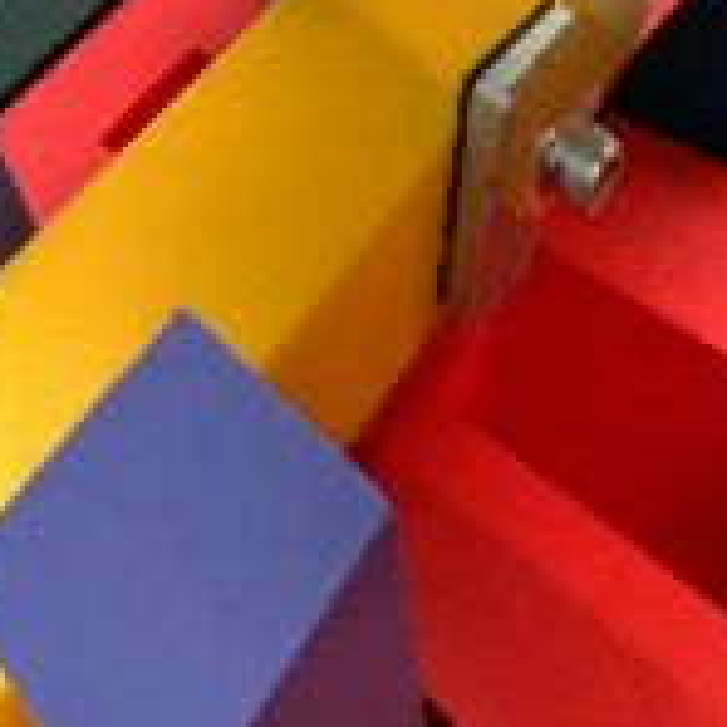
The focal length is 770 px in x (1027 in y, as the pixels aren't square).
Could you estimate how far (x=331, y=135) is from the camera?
0.112 metres

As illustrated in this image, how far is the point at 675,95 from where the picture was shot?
156 millimetres

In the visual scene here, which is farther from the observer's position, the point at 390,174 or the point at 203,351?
the point at 390,174

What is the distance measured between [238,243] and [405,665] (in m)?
0.046

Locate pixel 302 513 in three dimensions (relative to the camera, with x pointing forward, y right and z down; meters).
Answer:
(0.070, -0.006, 0.010)

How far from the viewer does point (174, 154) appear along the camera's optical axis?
111 mm

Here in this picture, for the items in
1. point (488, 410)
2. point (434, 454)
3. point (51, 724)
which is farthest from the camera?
point (488, 410)

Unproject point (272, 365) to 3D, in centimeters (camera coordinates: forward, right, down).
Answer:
(9.6, -1.1, 0.0)

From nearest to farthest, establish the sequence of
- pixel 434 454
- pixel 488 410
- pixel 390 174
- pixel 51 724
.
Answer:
1. pixel 51 724
2. pixel 390 174
3. pixel 434 454
4. pixel 488 410

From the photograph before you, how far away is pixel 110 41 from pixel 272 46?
0.361 ft

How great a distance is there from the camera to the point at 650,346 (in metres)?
0.147

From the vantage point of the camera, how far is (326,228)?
0.105 metres

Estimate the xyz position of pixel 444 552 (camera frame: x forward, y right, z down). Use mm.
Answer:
(125, 13, 23)

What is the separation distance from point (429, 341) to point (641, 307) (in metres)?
0.040

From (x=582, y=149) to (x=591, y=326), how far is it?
0.054 metres

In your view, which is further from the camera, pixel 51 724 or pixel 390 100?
pixel 390 100

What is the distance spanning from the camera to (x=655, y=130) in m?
0.164

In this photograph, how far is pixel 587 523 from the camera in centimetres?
12.4

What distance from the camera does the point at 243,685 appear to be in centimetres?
6.3

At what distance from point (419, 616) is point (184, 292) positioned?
0.174 feet

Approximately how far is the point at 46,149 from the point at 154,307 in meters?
0.112

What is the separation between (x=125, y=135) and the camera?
0.647ft
